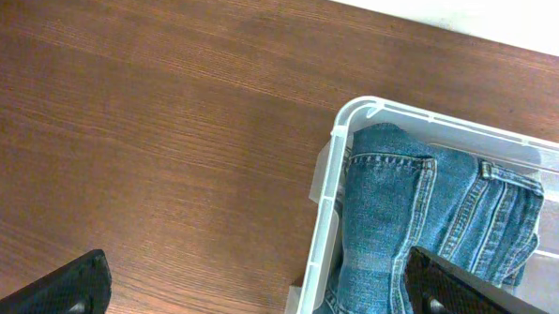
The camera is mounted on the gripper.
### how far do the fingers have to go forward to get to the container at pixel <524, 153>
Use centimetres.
Approximately 16.4 centimetres

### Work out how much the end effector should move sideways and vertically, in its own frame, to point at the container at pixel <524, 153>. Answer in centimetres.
Right by 22.7 centimetres; down by 3.9 centimetres

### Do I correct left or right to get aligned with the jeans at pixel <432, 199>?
Right

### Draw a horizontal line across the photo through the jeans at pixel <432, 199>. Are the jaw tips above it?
No

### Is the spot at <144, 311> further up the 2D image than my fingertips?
No

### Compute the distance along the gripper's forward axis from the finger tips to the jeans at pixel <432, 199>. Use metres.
Approximately 0.139 metres

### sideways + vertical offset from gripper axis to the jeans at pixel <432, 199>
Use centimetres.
Right by 14.3 centimetres; down by 6.9 centimetres

